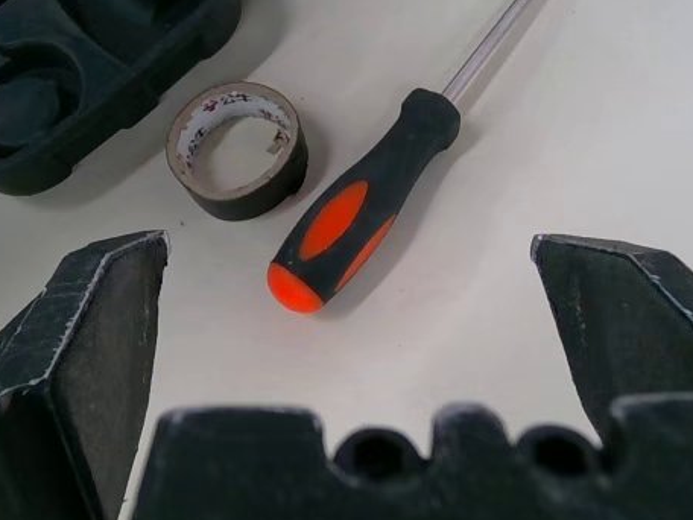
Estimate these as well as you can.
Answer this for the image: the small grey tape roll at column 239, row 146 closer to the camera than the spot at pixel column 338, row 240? No
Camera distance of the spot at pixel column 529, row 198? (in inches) 7.9 in
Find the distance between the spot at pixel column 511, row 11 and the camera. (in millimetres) 227 mm
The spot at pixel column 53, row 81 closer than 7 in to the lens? No
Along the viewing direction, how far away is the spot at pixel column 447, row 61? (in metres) 0.224 m
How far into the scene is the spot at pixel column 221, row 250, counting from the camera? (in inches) 8.4 in
